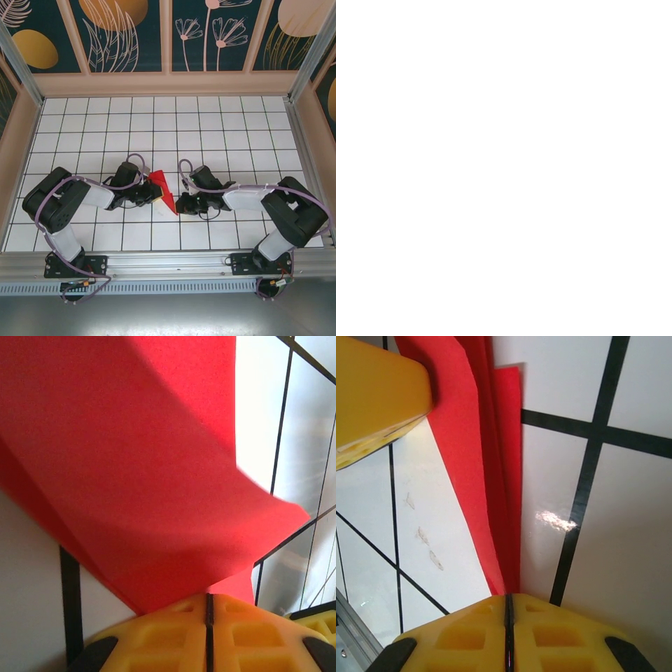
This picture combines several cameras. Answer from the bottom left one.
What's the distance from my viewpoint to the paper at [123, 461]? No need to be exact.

6 cm

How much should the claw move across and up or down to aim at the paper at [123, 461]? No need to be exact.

2 cm left / 5 cm up

